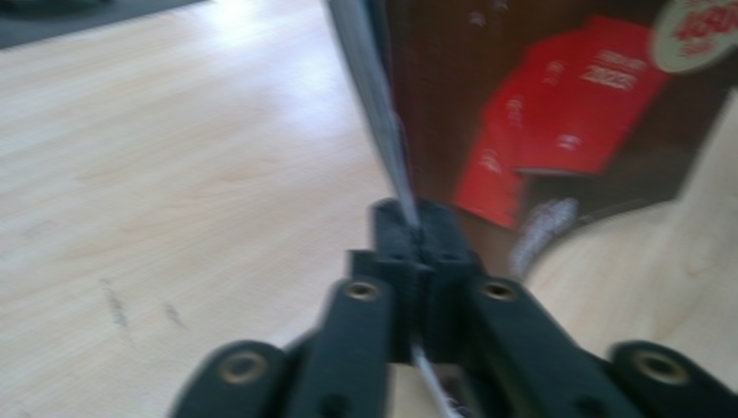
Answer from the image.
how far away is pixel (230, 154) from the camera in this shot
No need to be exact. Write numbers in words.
Ten inches

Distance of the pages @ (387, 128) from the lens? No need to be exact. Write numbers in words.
Three inches

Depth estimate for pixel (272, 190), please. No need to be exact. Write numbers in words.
Nine inches

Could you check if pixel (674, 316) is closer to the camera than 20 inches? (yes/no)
Yes

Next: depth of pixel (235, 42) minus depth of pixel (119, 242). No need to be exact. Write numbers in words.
Five inches

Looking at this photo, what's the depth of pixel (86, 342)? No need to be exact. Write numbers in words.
Seven inches

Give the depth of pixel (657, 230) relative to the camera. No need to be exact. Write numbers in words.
Nine inches

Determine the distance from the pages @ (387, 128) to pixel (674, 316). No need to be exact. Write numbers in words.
Nine inches

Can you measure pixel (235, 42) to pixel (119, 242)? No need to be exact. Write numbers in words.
Nine inches

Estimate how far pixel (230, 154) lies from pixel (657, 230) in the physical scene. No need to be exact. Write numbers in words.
Eleven inches

